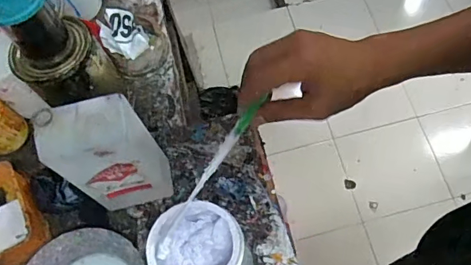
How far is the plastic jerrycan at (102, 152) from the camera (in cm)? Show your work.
Opposite edges: (44, 165), (155, 140)
Actual size ≈ 13.9 cm
Apparent size = √((155 - 44)² + (165 - 140)²) = 114 px
Focal length ≈ 440 px
Depth = focal length · actual size / apparent size = 440 · 13.9 / 114 = 53.6 cm
